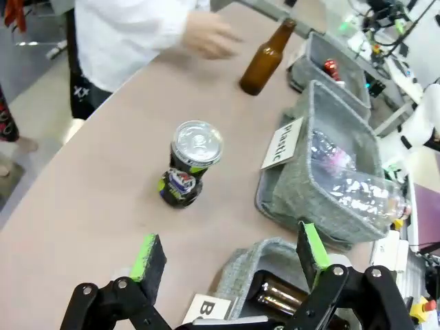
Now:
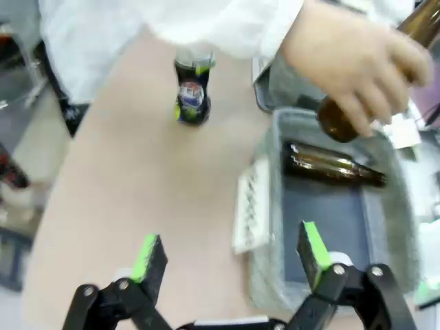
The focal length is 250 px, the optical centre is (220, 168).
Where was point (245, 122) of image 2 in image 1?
[232, 219]
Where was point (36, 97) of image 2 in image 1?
[60, 50]
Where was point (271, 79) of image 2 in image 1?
[281, 182]
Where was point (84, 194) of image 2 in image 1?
[36, 239]
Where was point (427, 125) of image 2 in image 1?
[419, 253]
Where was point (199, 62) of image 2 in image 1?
[198, 162]
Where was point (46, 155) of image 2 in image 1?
[44, 116]
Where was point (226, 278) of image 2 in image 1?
out of view
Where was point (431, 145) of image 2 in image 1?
[415, 268]
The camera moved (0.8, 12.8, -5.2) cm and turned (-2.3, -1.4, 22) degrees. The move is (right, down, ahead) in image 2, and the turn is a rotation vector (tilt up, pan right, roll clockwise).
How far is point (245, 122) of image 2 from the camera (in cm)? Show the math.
In image 1: (232, 219)
Lens distortion: small
Without the rotation = (232, 219) rotated by (2.3, 1.4, -22) degrees = (254, 200)
Disparity in y = 200 - 122 = 78 px
Pixels from centre = 200 - 168 = 32 px
Depth = (focal length × move down - pixels from centre × move ahead) / disparity = (250 × 12.8 - 32 × (-5.2)) / 78 = (3200 - (-166.4)) / 78 = 3366.4 / 78 = 43.2 cm
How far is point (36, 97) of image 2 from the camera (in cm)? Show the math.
In image 1: (60, 50)
Lens distortion: too large to triangulate
Depth ≈ 149.9 cm
